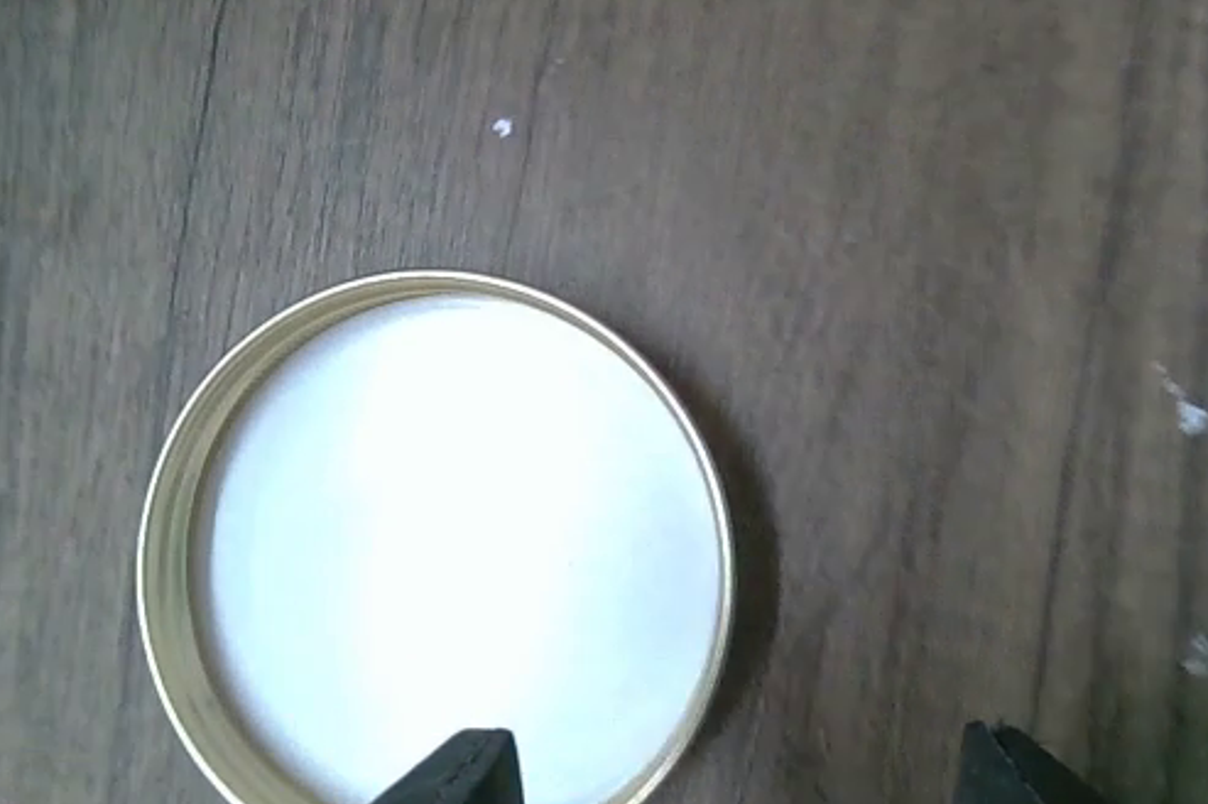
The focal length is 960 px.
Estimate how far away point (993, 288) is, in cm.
13.7
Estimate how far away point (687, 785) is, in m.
0.14
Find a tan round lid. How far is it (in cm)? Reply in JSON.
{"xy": [437, 562], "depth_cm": 14.2}
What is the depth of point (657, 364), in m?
0.14
